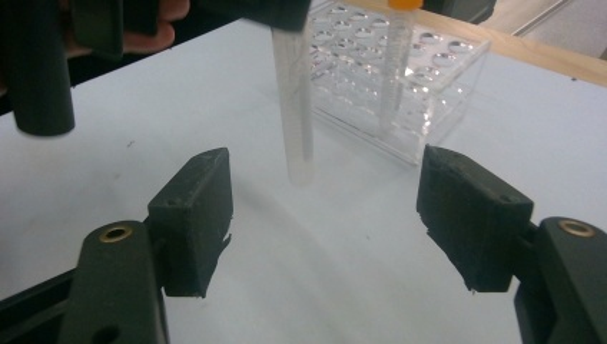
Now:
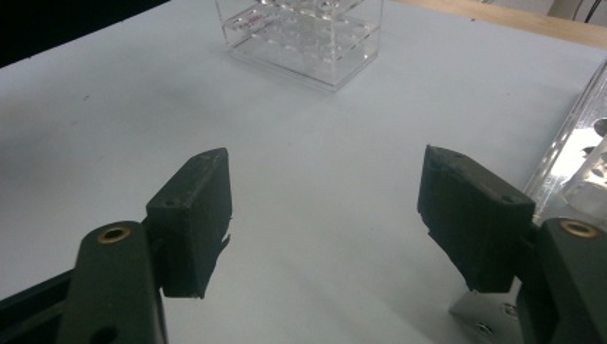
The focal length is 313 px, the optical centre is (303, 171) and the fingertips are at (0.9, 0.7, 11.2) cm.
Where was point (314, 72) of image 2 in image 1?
[391, 138]
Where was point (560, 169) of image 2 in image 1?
out of view
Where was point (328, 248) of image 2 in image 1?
out of view
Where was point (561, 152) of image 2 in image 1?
out of view
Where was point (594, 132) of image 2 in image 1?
out of view
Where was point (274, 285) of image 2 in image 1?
out of view
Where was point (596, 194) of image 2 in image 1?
out of view
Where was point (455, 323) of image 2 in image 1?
out of view
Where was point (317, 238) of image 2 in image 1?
out of view
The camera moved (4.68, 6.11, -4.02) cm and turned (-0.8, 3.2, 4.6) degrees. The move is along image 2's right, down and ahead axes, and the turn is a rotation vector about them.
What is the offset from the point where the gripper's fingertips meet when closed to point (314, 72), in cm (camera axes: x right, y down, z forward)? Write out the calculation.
In image 1: (391, 138)
Lens distortion: small
With the camera's turn undone = (391, 138) rotated by (0.8, -3.2, -4.6) degrees = (370, 128)
Shift in x = 370 - 314 = 56 px
Pixels from centre = 370 - 303 = 67 px
Depth = (focal length · move right - pixels from centre · move ahead) / shift = (313 · 4.68 - 67 · (-4.02)) / 56 = (1464.84 - (-269.34)) / 56 = 1734.18 / 56 = 31.0 cm
Right of the camera = (x - centre x) · depth / focal length = (314 - 303) · 31.0 / 313 = 1.1 cm
Down from the camera = (y - centre y) · depth / focal length = (72 - 171) · 31.0 / 313 = -9.8 cm
Offset = (right, down, depth) - fingertips = (1.1, -9.8, 31.0) - (0.9, 0.7, 11.2) = (0.2, -10.5, 19.8) cm
If I closed now, would that point be between the fingertips? no
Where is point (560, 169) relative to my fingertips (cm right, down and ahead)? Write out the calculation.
In image 1: out of view, so can't triangulate
Estimated depth ≈ 12.8 cm
Right of the camera ≈ 10.7 cm
Down from the camera ≈ -0.1 cm
Offset = (right, down, depth) - fingertips = (10.7, -0.1, 12.8) - (0.9, 0.7, 11.2) = (9.8, -0.8, 1.6) cm
If I closed now, would that point be between the fingertips? no
